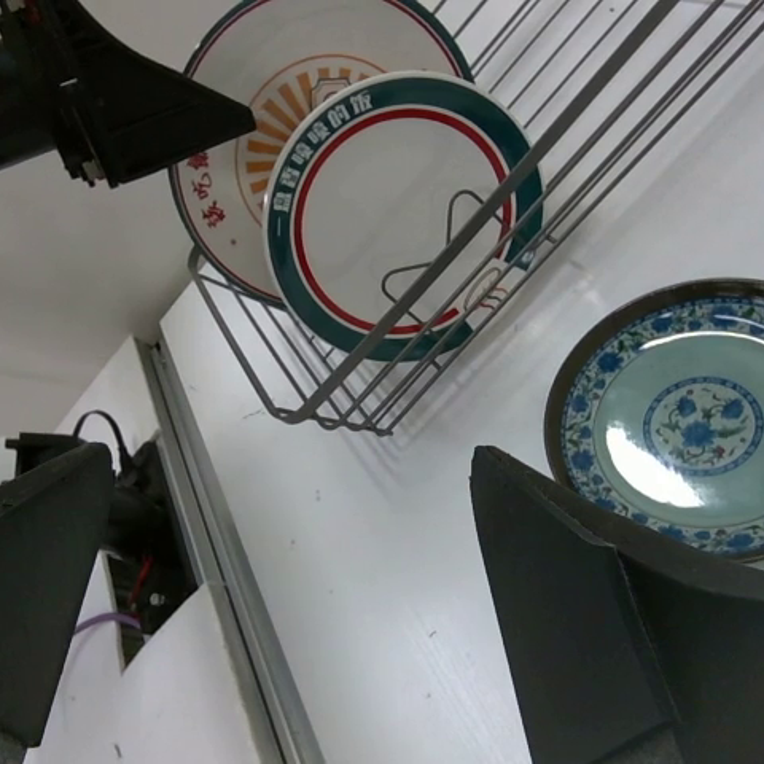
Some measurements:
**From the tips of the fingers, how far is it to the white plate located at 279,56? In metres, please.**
0.284 metres in a straight line.

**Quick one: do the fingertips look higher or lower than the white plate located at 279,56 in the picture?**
In the picture, the fingertips appear lower than the white plate located at 279,56.

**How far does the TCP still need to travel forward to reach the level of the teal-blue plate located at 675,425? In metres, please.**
0.109 metres more.

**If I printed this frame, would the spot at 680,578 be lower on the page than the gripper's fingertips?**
Yes.

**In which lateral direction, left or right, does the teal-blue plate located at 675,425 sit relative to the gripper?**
Right, judging by the image.

